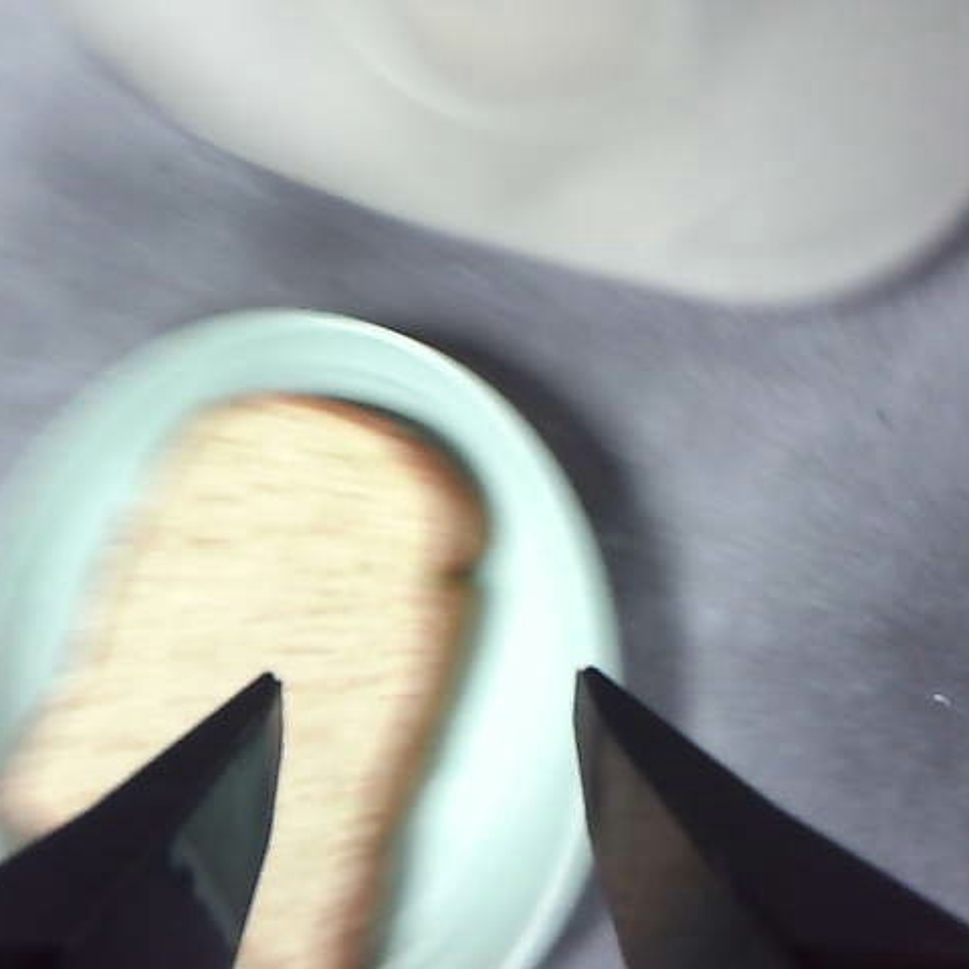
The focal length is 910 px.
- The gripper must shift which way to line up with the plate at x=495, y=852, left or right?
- Right.
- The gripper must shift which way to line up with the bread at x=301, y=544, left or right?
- Left.
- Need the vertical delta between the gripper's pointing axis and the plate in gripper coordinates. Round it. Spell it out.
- Nine centimetres down.
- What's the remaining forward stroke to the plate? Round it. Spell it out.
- Seven centimetres.
